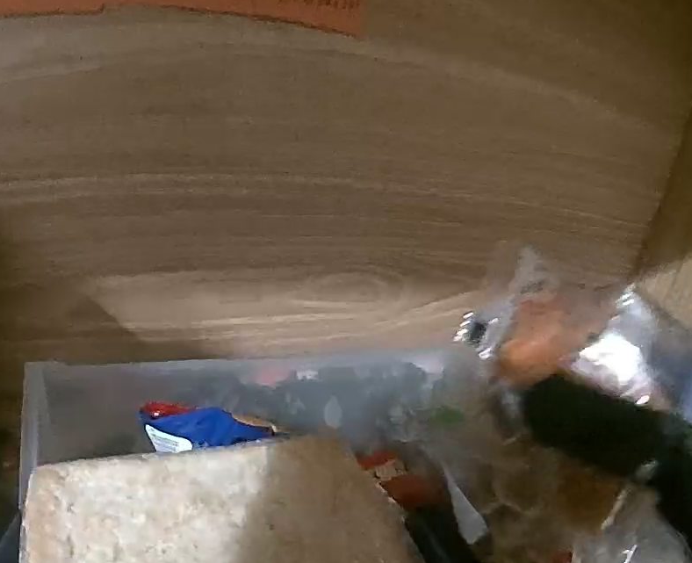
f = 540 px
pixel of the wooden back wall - <264, 178>
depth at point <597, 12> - 293 mm
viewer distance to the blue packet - 181 mm
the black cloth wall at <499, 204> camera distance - black cloth wall not found
